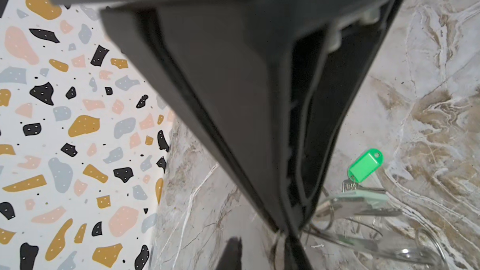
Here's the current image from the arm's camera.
jaw tip to the green tag seen at <365, 166> distance	272 mm
forward fingertip travel left to the pale mint tag seen at <369, 195>	176 mm
lateral correction for the pale mint tag seen at <369, 195>	right
